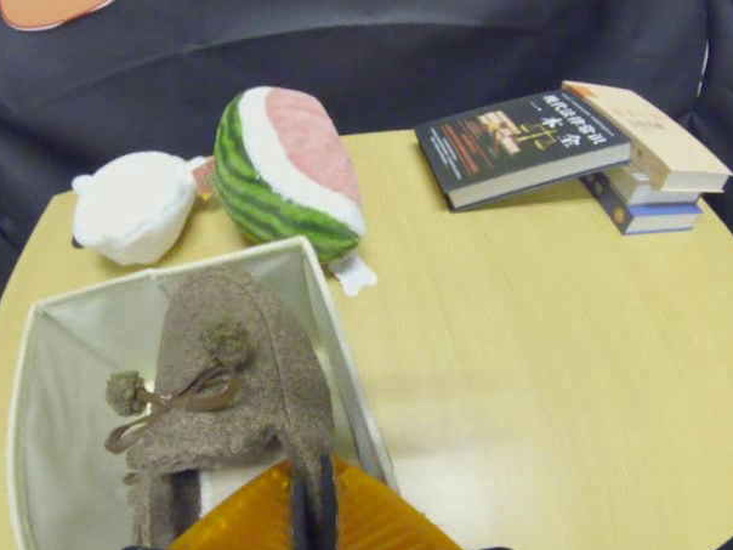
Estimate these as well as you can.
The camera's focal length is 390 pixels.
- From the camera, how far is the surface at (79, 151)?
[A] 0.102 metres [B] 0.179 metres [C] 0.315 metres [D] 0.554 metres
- D
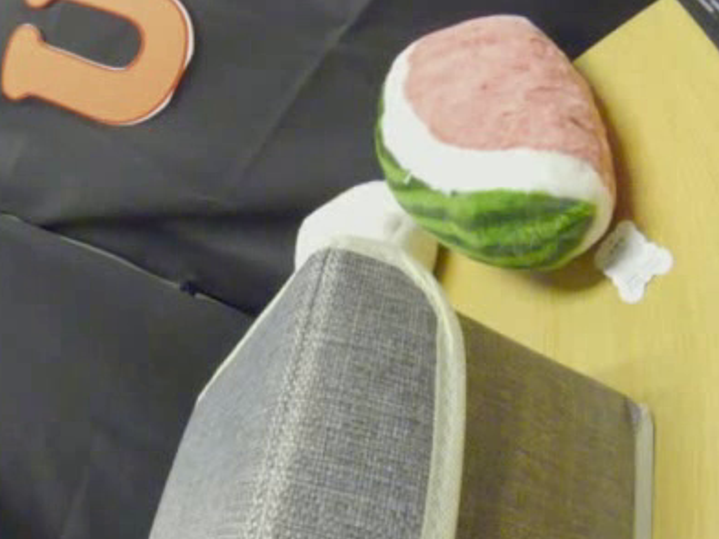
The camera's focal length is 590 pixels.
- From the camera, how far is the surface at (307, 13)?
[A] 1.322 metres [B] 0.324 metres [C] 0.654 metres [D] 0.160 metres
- C
